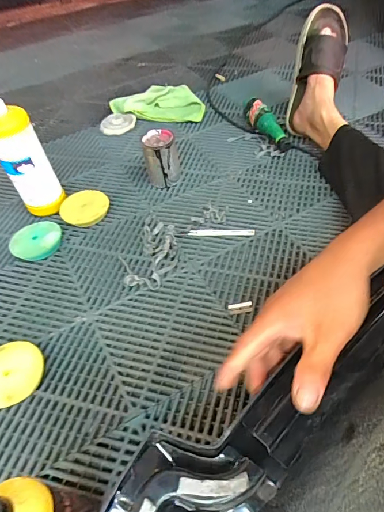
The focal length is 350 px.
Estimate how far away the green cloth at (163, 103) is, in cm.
99.0
